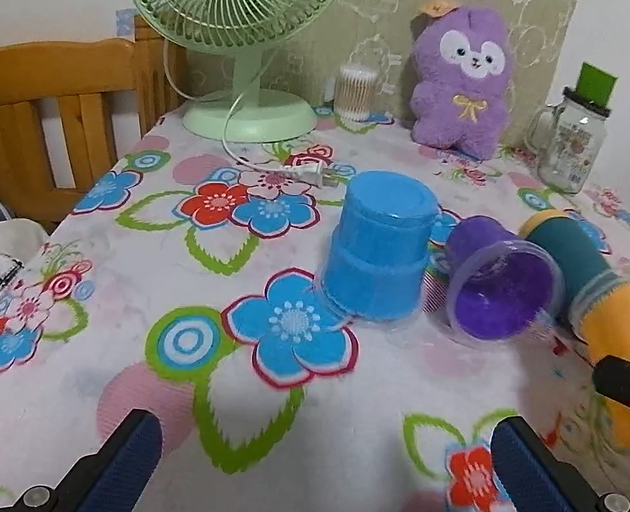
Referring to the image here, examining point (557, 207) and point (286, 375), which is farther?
point (557, 207)

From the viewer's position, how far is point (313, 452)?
7.11 inches

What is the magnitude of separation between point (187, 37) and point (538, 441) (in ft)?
1.396

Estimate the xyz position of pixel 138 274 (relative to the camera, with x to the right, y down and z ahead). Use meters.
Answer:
(-0.126, 0.011, 0.264)

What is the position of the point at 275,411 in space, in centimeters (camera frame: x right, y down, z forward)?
(-2.1, 8.1, 19.7)

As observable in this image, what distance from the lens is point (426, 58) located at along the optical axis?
0.469 metres

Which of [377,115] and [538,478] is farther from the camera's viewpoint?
[377,115]

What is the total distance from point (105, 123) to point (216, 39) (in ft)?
1.125

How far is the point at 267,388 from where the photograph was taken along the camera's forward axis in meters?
0.207

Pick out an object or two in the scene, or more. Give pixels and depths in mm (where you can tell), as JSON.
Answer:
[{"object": "purple plush", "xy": [461, 86], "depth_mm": 456}, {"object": "blue cup", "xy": [377, 246], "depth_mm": 219}, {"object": "green fan", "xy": [239, 10], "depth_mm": 327}, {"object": "purple cup", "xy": [498, 281], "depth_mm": 279}, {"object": "teal cup", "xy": [568, 255], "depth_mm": 265}, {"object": "glass jar", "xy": [571, 146]}]

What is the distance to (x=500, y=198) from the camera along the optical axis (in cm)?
42.3

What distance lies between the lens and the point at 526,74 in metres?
0.515

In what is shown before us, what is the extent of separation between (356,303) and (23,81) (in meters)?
0.694

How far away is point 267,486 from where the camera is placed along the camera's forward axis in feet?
0.538

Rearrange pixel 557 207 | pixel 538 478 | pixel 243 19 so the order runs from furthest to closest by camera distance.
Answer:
pixel 557 207
pixel 243 19
pixel 538 478

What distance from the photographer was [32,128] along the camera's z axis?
581 millimetres

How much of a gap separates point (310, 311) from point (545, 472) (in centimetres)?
19.3

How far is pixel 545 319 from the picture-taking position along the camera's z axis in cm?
27.4
